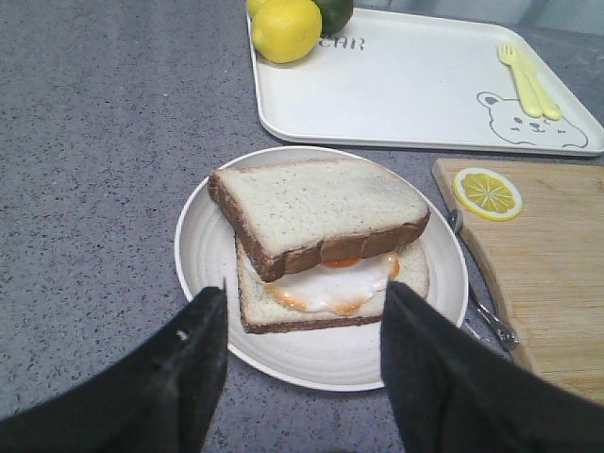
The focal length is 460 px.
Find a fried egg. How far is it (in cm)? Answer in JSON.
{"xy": [336, 287], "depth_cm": 29.9}
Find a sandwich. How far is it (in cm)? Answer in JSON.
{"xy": [327, 228], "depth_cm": 28.7}
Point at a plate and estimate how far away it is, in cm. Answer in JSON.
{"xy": [336, 359], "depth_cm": 28.9}
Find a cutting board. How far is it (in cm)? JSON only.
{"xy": [540, 259], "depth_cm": 35.8}
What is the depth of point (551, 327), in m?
0.32
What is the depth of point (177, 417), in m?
0.08
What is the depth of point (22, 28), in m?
0.47
